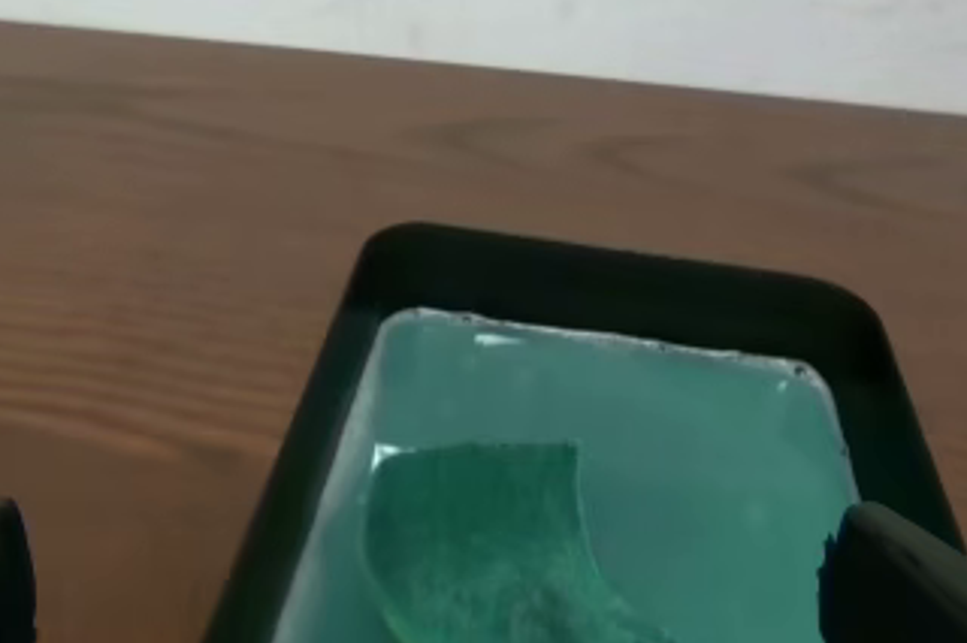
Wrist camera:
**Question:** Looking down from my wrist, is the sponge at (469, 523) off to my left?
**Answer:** No.

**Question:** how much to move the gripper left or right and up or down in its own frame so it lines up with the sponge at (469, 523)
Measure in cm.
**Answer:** 1 right, 15 down

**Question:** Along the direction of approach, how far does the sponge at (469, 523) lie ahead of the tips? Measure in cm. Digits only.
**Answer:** 16

